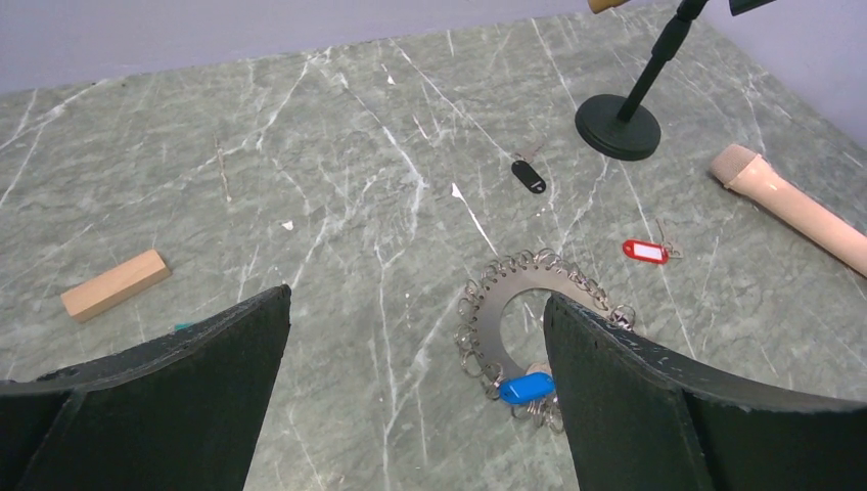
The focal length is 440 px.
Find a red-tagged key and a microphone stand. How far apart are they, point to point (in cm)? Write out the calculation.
Red-tagged key: at (645, 251), depth ≈ 46.6 cm
Microphone stand: at (619, 127), depth ≈ 54.9 cm
Offset across the image ≈ 15.4 cm
Depth offset = 54.9 - 46.6 = 8.3 cm
Total distance = √(offset across the image² + depth offset²) = √(15.4² + 8.3²) = 17.5 cm
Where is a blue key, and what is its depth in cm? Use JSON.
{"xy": [528, 388], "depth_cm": 35.2}
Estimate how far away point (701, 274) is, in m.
0.46
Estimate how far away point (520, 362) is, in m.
0.38
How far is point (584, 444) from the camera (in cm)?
10.9
